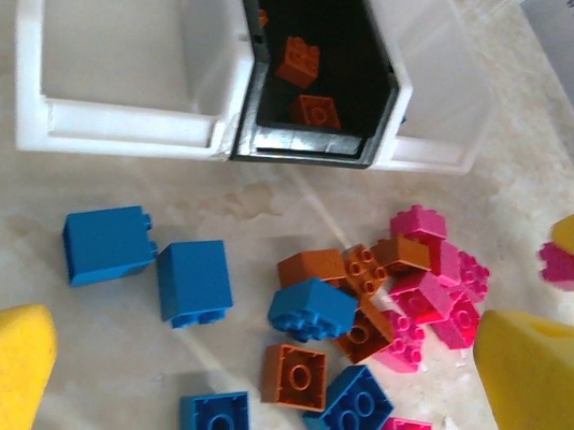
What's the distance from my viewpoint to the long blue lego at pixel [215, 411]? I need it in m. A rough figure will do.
0.22 m
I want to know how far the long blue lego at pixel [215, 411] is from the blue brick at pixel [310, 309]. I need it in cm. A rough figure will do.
7 cm
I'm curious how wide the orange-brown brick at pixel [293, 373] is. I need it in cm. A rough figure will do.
4 cm
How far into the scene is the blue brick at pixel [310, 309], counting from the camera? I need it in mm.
234 mm
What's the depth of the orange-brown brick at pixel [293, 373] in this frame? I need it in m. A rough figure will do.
0.25 m
